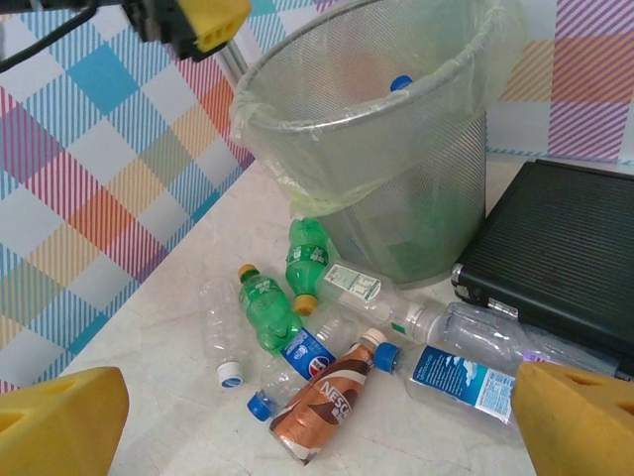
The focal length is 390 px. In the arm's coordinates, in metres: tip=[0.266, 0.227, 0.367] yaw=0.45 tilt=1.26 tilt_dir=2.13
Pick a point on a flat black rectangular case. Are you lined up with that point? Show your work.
Flat black rectangular case: at (565, 258)
Spot straight below the gripper: below the picture
Offset right in the picture ≈ 0.170 m
Offset up in the picture ≈ 0.225 m
Picture right, in the arm's axes = (cos(yaw), sin(yaw)) = (cos(0.45), sin(0.45)) = (0.900, 0.435)
Picture up, in the arm's axes = (-sin(yaw), cos(yaw)) = (-0.435, 0.900)
Move = offset right × picture right + offset up × picture up = 0.170 × (0.900, 0.435) + 0.225 × (-0.435, 0.900) = (0.055, 0.276) m
Target = tip + move = (0.266, 0.227) + (0.055, 0.276) = (0.321, 0.503) m
Length of the move = √(0.055² + 0.276²) = 0.281 m
Lined up (within 0.02 m)? 0.281 ≥ 0.02, so no
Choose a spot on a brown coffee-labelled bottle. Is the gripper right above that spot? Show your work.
Brown coffee-labelled bottle: at (322, 407)
Spot straight below the gripper: below the picture
Offset right in the picture ≈ -0.103 m
Offset up in the picture ≈ 0.121 m
Picture right, in the arm's axes = (cos(yaw), sin(yaw)) = (cos(0.45), sin(0.45)) = (0.900, 0.435)
Picture up, in the arm's axes = (-sin(yaw), cos(yaw)) = (-0.435, 0.900)
Move = offset right × picture right + offset up × picture up = -0.103 × (0.900, 0.435) + 0.121 × (-0.435, 0.900) = (-0.145, 0.064) m
Target = tip + move = (0.266, 0.227) + (-0.145, 0.064) = (0.121, 0.291) m
Length of the move = √((-0.145)² + 0.064²) = 0.158 m
Lined up (within 0.02 m)? 0.158 ≥ 0.02, so no
